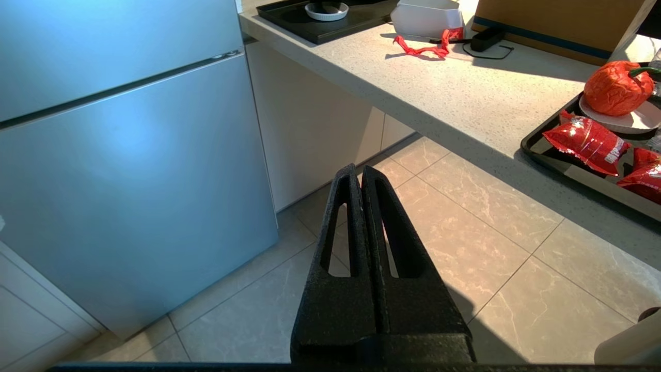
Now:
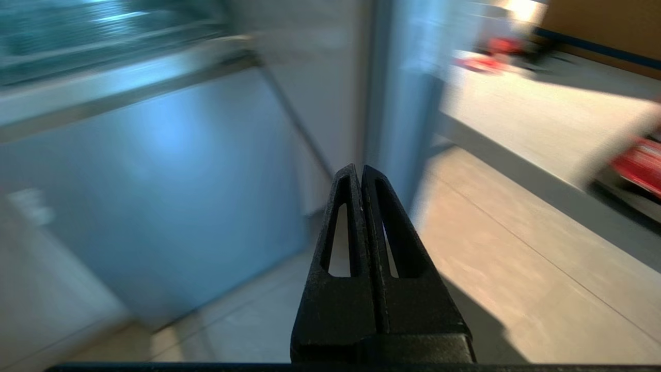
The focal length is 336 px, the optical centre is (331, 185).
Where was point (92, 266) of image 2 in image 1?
[54, 275]
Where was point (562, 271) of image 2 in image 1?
[522, 248]
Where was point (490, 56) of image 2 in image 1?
[439, 44]
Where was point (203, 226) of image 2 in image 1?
[171, 226]
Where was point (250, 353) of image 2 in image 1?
[228, 351]
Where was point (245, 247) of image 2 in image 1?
[216, 246]
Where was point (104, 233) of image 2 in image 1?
[65, 239]
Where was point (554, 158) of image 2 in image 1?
[499, 135]
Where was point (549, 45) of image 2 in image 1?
[488, 33]
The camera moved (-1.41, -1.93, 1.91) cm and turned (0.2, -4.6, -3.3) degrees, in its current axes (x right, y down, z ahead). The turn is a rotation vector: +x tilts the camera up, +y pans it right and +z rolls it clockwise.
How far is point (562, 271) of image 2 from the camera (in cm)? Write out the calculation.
Match in image 1: (522, 248)
Lens distortion: small
Corrected for the turn = (522, 248) rotated by (-0.2, 4.6, 3.3) degrees = (555, 265)
Parallax in x = 555 - 562 = -7 px, too small to triangulate
Depth by eye ≈ 131.6 cm
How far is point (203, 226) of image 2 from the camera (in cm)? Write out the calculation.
Match in image 1: (171, 226)
Lens distortion: small
Corrected for the turn = (171, 226) rotated by (-0.2, 4.6, 3.3) degrees = (201, 218)
Parallax in y = 218 - 226 = -8 px, too small to triangulate
Depth by eye ≈ 98.2 cm
